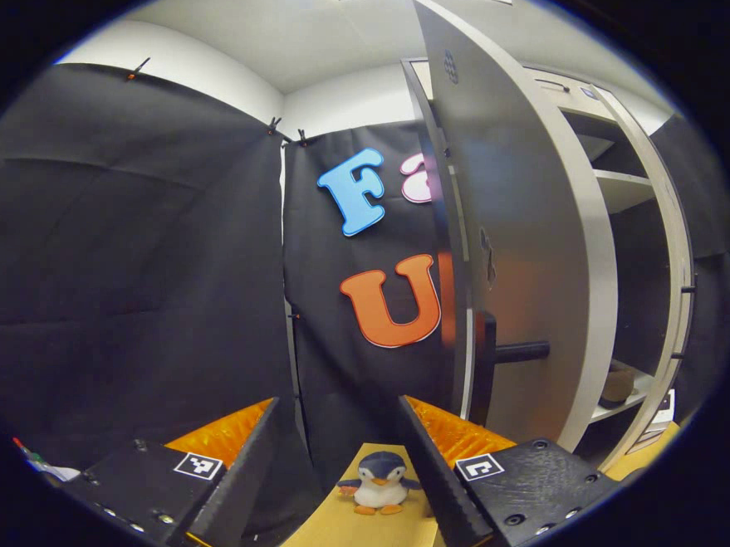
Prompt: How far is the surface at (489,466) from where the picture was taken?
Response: About 2.3 inches

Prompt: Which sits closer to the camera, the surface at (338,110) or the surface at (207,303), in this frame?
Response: The surface at (207,303)

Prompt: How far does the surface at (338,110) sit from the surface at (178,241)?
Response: About 58.9 inches

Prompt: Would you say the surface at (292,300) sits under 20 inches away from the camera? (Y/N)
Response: N

